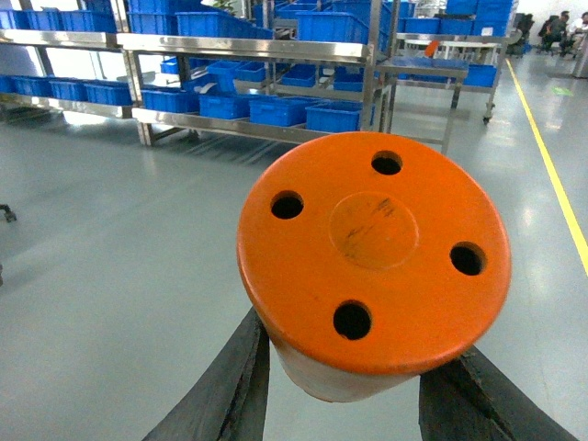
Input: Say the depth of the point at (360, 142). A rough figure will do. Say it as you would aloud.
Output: seven centimetres
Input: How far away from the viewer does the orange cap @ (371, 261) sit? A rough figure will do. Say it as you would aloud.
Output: six centimetres
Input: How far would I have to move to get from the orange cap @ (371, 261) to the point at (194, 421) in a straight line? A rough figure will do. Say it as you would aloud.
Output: four centimetres
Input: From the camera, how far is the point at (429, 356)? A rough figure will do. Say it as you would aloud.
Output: six centimetres
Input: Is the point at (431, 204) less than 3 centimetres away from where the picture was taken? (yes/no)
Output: no
